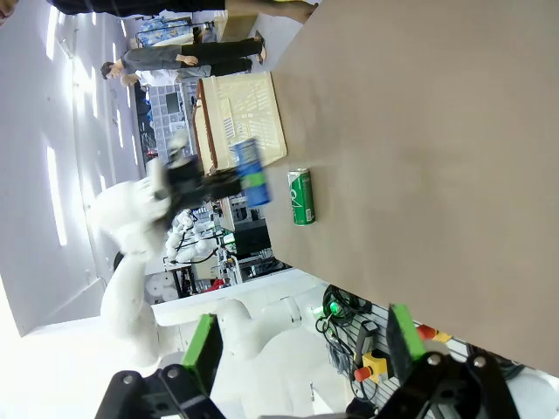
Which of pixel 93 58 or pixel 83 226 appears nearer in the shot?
pixel 83 226

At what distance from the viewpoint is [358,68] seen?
451 mm

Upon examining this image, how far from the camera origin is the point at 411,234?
42.2 cm

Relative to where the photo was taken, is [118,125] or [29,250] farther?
[118,125]

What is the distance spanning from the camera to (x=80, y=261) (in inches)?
118.81

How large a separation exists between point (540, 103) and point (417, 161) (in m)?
0.19

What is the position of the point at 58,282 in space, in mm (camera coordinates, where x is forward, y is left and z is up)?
(2377, 2091, -608)

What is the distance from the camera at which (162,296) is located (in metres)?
5.42

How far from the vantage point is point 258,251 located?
3.62m

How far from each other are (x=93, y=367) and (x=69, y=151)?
9.655 ft

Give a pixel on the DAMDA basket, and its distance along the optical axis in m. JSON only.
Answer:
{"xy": [240, 123], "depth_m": 0.794}

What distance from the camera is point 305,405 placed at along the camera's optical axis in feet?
6.72

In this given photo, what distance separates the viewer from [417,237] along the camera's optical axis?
412 millimetres

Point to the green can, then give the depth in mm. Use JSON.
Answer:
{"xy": [301, 196], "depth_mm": 723}

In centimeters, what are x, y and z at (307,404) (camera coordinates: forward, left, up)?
(205.0, -17.0, -138.5)

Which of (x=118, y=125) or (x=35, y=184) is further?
(x=118, y=125)

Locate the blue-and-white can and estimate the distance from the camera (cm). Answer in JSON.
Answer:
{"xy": [251, 173], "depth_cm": 58.2}

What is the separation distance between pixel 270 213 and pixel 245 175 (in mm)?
571

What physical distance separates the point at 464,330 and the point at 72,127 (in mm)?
4638

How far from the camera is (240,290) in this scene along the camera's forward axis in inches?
77.05
